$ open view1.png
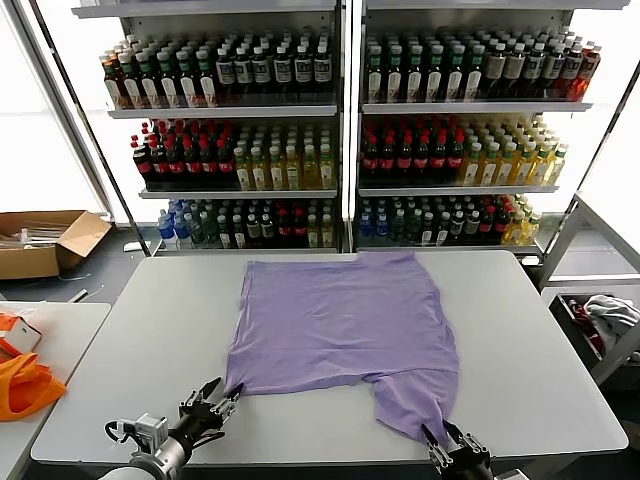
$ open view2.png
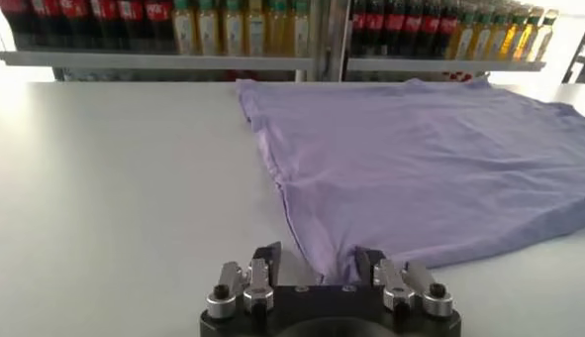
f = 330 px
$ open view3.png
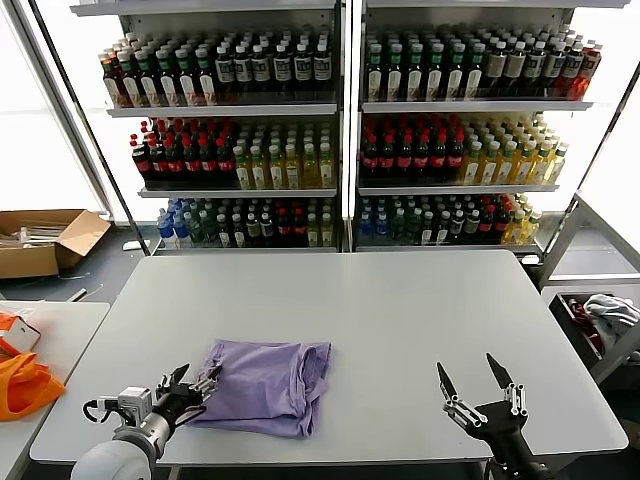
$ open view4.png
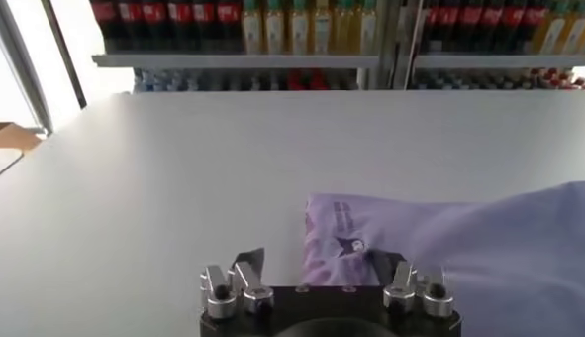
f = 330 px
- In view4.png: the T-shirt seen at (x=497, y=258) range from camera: 252 mm
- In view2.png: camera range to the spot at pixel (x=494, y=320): 202 mm
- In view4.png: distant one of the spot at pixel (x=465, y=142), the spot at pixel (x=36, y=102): the spot at pixel (x=36, y=102)
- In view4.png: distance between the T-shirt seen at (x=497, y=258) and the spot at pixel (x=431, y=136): 219 mm
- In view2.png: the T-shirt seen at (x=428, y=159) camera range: 371 mm
